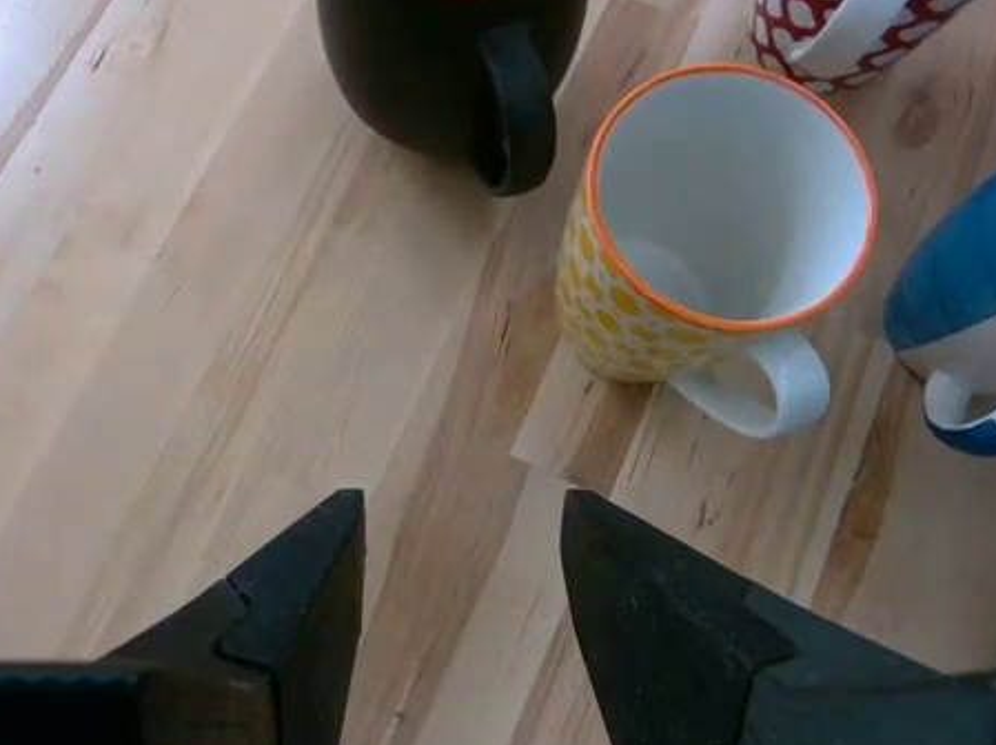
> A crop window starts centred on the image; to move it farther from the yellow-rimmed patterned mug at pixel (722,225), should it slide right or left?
Left.
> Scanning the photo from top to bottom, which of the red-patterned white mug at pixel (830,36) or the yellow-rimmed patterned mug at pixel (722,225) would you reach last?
The yellow-rimmed patterned mug.
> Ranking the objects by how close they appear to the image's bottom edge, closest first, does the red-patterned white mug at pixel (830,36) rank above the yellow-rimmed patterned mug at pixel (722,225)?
No.
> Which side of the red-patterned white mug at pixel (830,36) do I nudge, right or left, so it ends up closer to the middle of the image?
Right.
